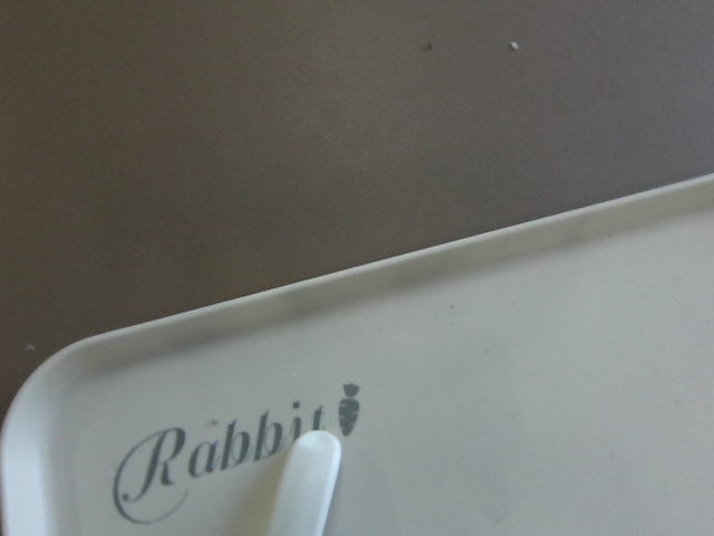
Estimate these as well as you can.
[request] farther from camera: point (x=382, y=87) or point (x=417, y=270)?
[reply] point (x=382, y=87)
[request] What's the range from the camera to point (x=563, y=508)? Round it.
[reply] 7 in
[request] Would you say point (x=330, y=417) is behind point (x=50, y=105), depth-wise, from the camera's view?
[reply] no
